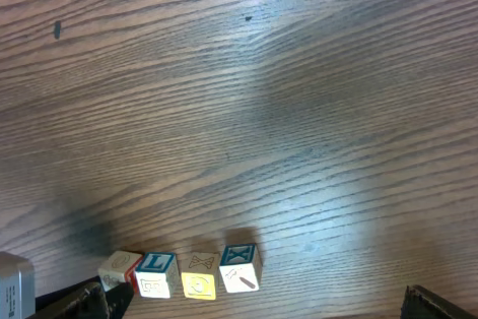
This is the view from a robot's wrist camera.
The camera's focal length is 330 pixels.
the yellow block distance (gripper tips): 21cm
